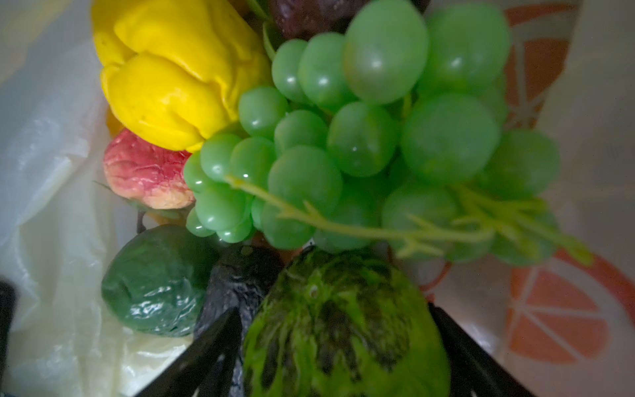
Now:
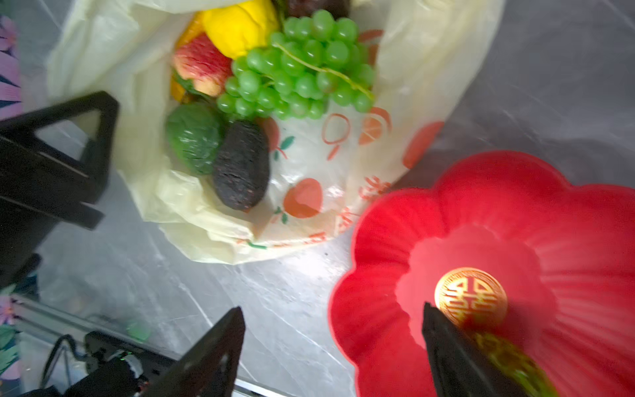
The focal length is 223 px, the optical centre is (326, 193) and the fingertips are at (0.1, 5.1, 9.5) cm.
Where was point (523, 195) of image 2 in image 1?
out of view
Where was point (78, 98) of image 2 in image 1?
out of view
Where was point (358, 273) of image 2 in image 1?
out of view
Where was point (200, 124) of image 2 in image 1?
[155, 284]
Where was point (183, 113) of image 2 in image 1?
[125, 270]
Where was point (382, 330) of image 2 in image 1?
out of view
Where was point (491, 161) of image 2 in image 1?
out of view
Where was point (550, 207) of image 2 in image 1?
out of view
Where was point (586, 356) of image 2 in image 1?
out of view
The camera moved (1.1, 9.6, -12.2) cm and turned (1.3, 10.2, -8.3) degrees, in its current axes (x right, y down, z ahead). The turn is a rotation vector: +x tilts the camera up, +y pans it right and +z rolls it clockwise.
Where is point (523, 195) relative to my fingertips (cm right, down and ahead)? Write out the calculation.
In image 1: out of view, so can't triangulate
Depth by eye: about 17.2 cm
Right of the camera = (x - centre x) * depth / focal length = (523 - 326) * 17.2 / 223 = 15.2 cm
Down from the camera = (y - centre y) * depth / focal length = (195 - 193) * 17.2 / 223 = 0.2 cm
Offset = (right, down, depth) - fingertips = (15.2, 0.2, 17.2) - (0.1, 5.1, 9.5) = (15.1, -4.9, 7.7) cm
Would the fingertips close on that exact spot? no
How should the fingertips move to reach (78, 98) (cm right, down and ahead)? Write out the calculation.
In image 1: out of view, so can't triangulate
Depth by eye: about 18.2 cm
Right of the camera: about -20.4 cm
Down from the camera: about -7.3 cm
Offset = (right, down, depth) - fingertips = (-20.4, -7.3, 18.2) - (0.1, 5.1, 9.5) = (-20.5, -12.4, 8.7) cm
Would the fingertips close on that exact spot? no
